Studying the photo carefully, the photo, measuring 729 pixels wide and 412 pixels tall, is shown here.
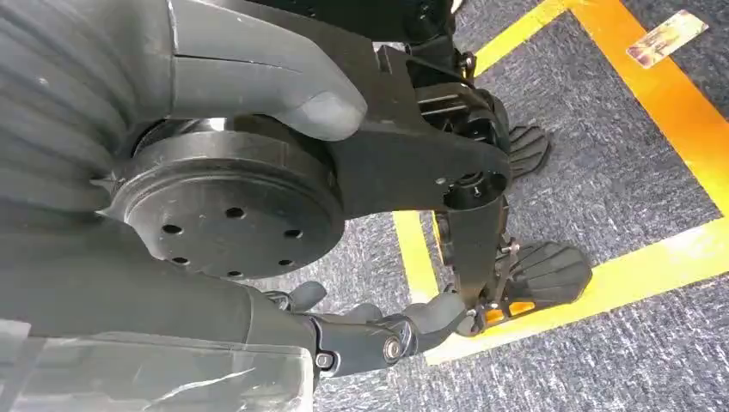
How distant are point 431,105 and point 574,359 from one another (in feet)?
1.551

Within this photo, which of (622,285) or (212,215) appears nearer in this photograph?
(212,215)

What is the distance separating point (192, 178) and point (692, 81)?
2.282 ft

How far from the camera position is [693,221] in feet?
1.603

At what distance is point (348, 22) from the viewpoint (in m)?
0.371

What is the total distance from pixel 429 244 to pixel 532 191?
0.231 meters

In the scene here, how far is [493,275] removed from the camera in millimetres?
477

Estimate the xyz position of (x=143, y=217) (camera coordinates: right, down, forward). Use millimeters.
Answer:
(-103, 4, 172)

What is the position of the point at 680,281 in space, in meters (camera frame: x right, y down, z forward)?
(0.410, 0.094, 0.478)

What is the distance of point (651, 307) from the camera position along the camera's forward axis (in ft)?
1.603

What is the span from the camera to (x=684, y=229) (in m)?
0.492

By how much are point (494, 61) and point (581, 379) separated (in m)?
0.622

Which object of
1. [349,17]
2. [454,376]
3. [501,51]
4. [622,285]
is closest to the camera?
[349,17]

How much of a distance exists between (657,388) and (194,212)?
575 millimetres

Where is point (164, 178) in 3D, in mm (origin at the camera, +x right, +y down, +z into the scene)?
(-87, -13, 161)

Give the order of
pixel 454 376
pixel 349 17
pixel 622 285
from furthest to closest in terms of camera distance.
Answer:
pixel 454 376 > pixel 622 285 > pixel 349 17

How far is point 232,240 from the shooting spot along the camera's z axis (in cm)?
19.3

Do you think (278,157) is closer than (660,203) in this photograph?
Yes

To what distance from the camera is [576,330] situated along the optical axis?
0.537 meters

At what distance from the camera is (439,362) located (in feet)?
2.170

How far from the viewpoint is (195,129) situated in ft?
0.560

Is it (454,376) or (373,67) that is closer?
(373,67)

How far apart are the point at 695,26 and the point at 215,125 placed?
28.86 inches
